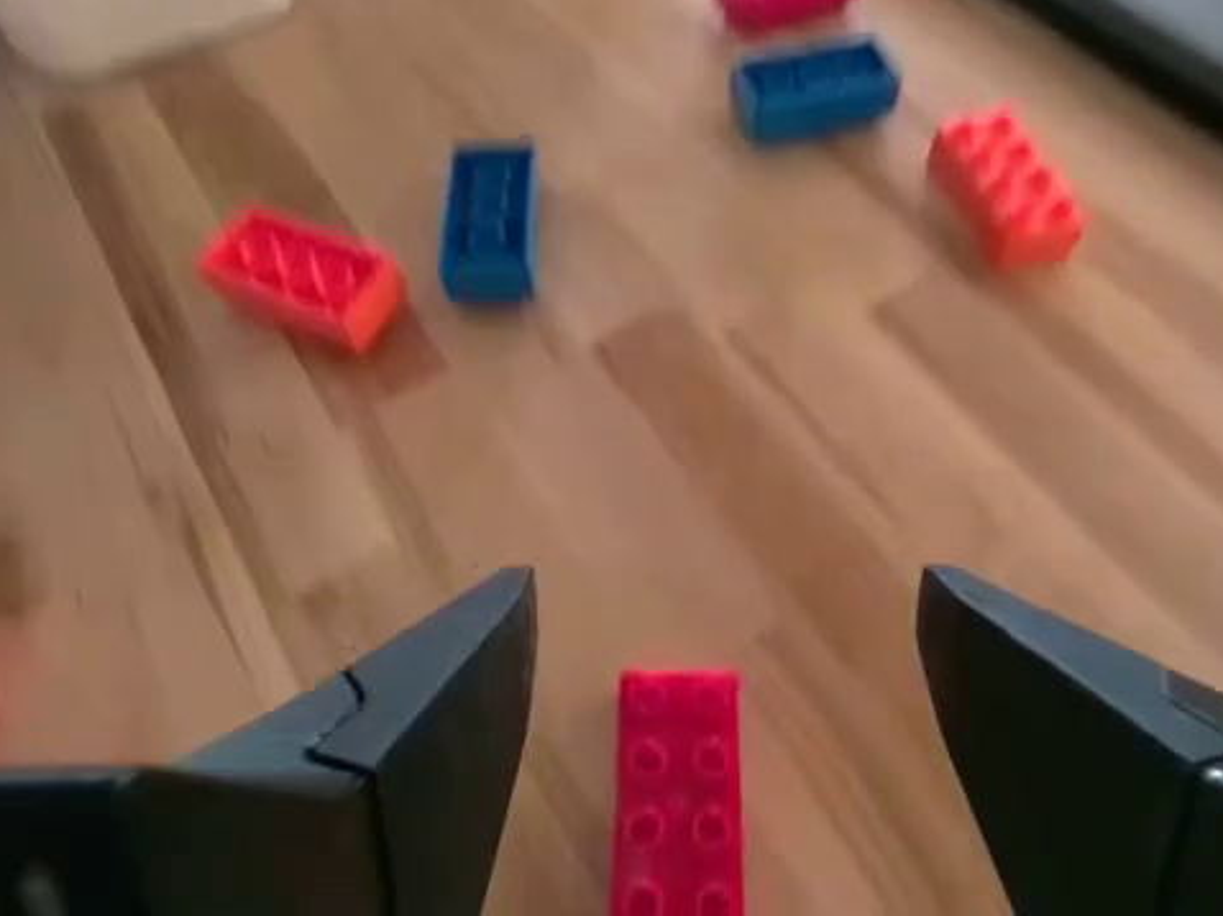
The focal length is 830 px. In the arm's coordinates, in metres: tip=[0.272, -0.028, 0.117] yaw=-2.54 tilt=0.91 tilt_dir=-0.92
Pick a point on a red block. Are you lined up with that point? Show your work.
Red block: at (681, 779)
Going straight down, the gripper lands at: (725, 763)
Gap right in the image ≈ -0.011 m
Gap up in the image ≈ -0.003 m
Image right, in the arm's axes = (cos(yaw), sin(yaw)) = (cos(-2.54), sin(-2.54)) = (-0.824, -0.566)
Image up, in the arm's axes = (-sin(yaw), cos(yaw)) = (0.566, -0.824)
Move = gap right * image right + gap up * image up = -0.011 * (-0.824, -0.566) + (-0.003) * (0.566, -0.824) = (0.007, 0.009) m
Target = tip + move = (0.272, -0.028) + (0.007, 0.009) = (0.279, -0.019) m
Length of the move = sqrt(0.007^2 + 0.009^2) = 0.011 m
Lined up (within 0.02 m)? 0.011 < 0.02, so yes
